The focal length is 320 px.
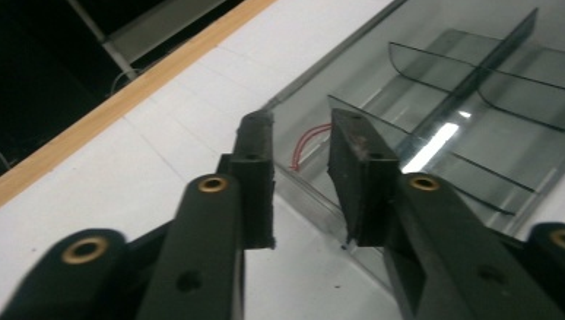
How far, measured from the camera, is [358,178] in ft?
0.282

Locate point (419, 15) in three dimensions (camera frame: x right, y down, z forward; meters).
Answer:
(0.095, -0.100, 0.216)

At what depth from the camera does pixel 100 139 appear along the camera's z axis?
0.298 meters

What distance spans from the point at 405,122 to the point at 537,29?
3.91 inches

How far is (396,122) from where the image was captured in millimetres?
197

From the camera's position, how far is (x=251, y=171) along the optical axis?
82 mm

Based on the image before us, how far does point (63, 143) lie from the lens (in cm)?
35.4

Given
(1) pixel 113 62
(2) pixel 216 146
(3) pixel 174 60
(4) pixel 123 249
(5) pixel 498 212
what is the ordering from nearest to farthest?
(4) pixel 123 249, (5) pixel 498 212, (2) pixel 216 146, (3) pixel 174 60, (1) pixel 113 62

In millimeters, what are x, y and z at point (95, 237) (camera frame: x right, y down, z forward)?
(-37, 15, 63)

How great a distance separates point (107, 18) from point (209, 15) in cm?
51.3

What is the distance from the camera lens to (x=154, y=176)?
0.789ft

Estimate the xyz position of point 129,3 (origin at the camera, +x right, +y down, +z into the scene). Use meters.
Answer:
(-0.669, -0.682, 1.376)

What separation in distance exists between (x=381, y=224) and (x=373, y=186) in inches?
0.48

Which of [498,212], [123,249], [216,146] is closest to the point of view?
[123,249]

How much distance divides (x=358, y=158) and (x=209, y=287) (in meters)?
0.052

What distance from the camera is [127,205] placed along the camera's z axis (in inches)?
9.01

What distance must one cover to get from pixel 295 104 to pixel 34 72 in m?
1.545

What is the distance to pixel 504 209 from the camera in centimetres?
14.5

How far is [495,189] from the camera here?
15.2 centimetres

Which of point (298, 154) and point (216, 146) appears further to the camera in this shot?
point (216, 146)

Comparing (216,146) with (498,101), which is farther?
(216,146)

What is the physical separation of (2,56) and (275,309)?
5.257ft

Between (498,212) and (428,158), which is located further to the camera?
(428,158)
